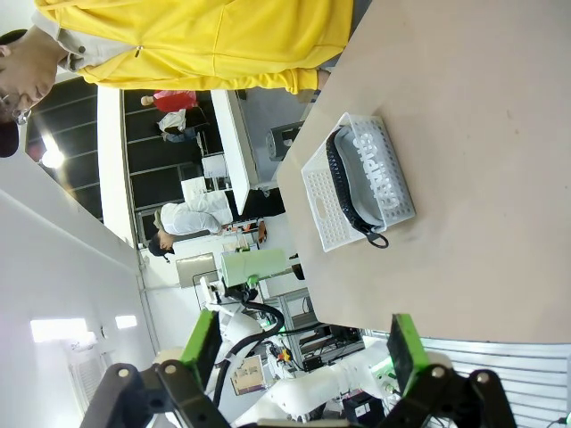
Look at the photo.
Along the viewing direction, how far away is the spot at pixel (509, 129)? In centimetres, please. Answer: about 30.6 cm
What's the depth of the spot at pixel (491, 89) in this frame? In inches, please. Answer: about 12.4 in
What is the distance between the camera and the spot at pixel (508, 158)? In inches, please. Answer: about 12.5 in
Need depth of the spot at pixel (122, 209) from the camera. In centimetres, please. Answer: about 426.3 cm
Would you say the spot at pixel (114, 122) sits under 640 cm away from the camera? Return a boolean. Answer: true
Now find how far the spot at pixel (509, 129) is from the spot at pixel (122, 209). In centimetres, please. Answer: about 469.0 cm
